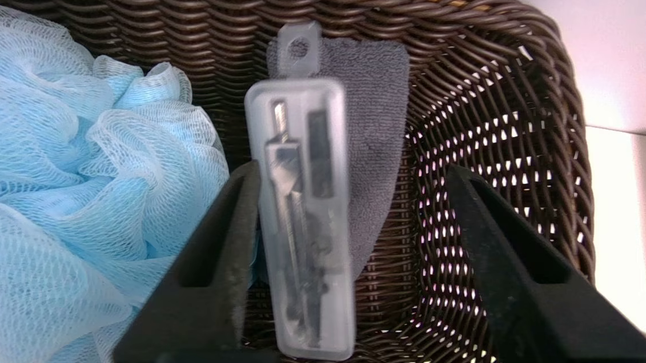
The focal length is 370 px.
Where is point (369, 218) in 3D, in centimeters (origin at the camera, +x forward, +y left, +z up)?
(17.6, -2.2, -1.8)

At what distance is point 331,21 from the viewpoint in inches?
6.27

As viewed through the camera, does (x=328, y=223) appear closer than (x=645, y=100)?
Yes

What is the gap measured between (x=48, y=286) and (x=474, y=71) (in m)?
0.20

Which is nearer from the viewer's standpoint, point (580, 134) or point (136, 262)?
point (136, 262)

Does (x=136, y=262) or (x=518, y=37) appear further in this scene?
(x=518, y=37)

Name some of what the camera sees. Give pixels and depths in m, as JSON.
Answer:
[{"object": "grey cloth", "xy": [379, 122], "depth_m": 0.169}]

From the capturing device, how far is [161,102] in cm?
12.9

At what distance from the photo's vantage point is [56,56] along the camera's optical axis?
0.11 m

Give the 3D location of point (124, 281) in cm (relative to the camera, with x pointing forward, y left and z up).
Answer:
(10.6, 5.8, -2.9)

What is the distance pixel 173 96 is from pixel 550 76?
0.16 m

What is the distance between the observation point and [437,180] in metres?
0.23

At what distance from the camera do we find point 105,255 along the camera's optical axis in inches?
4.06

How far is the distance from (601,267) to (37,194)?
0.35 m

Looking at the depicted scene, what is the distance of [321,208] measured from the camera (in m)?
0.15

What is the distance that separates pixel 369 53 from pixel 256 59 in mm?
55

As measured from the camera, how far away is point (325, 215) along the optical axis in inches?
6.04

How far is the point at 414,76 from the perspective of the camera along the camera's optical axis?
0.21m
